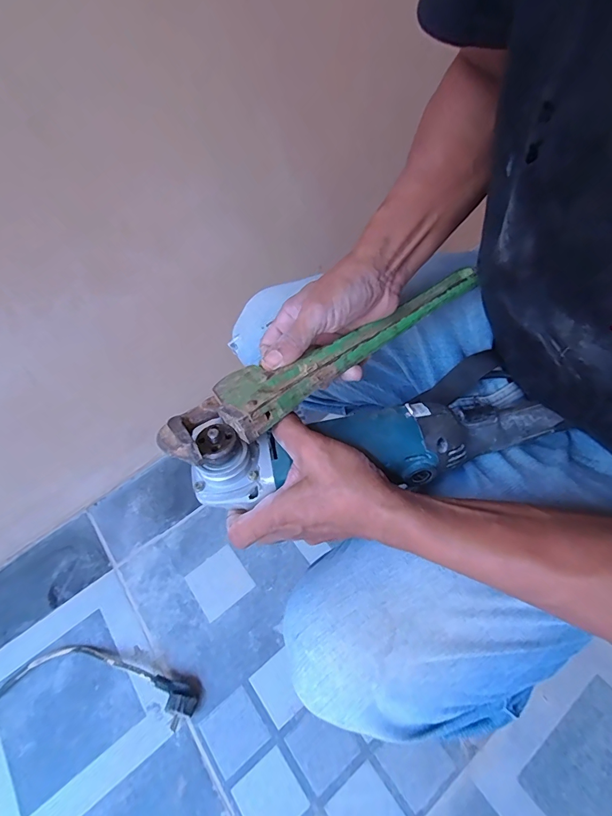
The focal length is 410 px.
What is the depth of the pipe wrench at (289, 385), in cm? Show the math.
Edge pixels: (187, 462), (468, 267)
Physical size across the view: about 28.8 cm
Apparent size = sqrt((468 - 187)^2 + (462 - 267)^2) = 342 px
Depth = focal length * physical size / apparent size = 410 * 28.8 / 342 = 34.5 cm
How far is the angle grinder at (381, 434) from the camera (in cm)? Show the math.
Edge pixels: (197, 501), (550, 411)
Physical size across the view: about 30.7 cm
Apparent size = sqrt((550 - 197)^2 + (501 - 411)^2) = 364 px
Depth = focal length * physical size / apparent size = 410 * 30.7 / 364 = 34.6 cm
